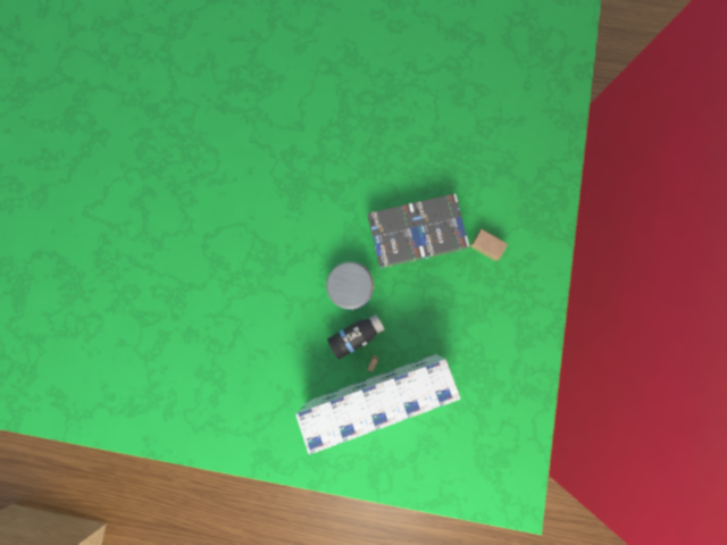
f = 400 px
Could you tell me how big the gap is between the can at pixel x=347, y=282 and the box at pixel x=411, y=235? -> approx. 20 mm
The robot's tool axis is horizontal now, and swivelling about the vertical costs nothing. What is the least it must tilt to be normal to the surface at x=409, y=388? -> approx. 90°
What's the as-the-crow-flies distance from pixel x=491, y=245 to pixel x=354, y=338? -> approx. 296 mm
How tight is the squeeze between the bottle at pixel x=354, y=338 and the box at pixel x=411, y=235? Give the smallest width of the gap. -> approx. 85 mm
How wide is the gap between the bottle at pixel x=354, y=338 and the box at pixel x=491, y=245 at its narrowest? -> approx. 217 mm
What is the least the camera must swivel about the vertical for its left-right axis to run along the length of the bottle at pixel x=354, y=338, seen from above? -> approx. 30°
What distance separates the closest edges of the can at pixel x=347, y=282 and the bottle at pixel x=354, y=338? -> approx. 21 mm
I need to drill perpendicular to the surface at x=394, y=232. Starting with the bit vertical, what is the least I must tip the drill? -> approx. 0°
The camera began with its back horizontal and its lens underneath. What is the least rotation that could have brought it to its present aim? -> approx. 7°
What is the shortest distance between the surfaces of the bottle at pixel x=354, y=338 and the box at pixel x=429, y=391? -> approx. 51 mm
